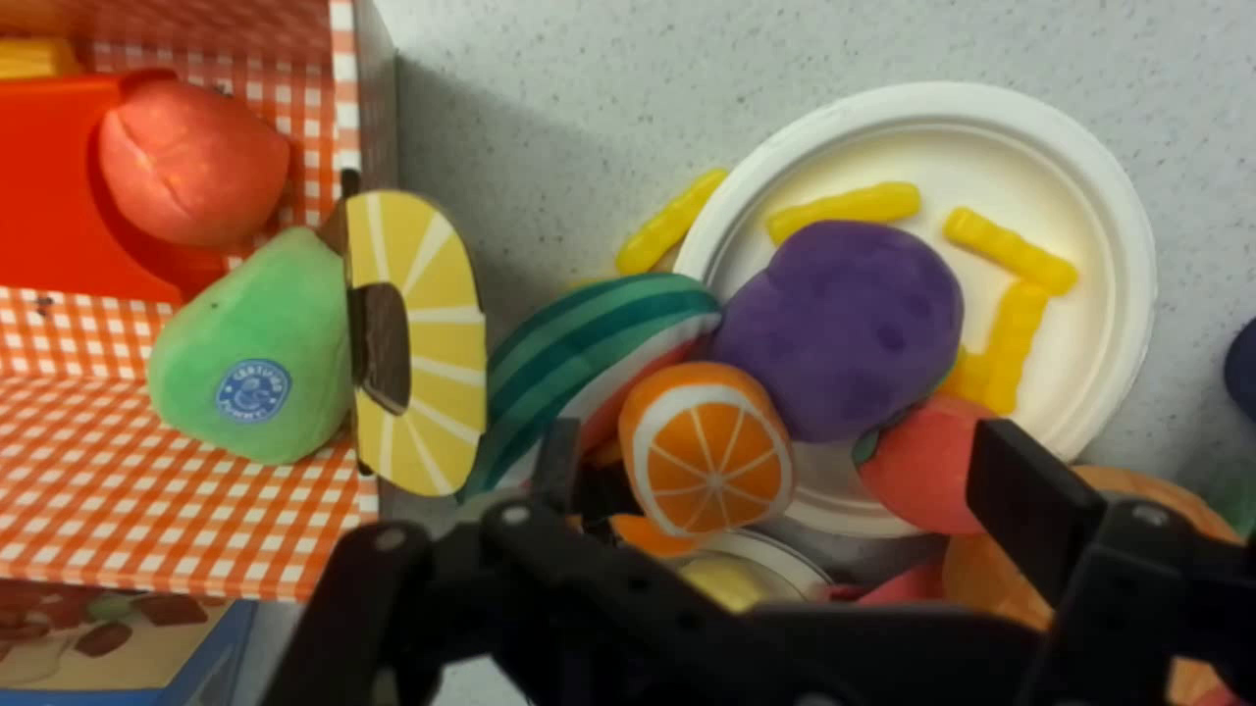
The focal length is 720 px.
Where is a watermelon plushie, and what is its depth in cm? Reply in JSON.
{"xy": [621, 329], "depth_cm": 22.5}
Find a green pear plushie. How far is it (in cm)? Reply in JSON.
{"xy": [250, 388], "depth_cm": 22.9}
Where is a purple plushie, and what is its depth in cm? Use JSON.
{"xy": [844, 320], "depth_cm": 22.2}
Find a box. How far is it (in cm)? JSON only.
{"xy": [132, 648], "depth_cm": 27.0}
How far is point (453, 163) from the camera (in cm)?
26.6
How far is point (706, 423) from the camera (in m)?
0.209
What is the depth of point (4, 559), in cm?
21.6
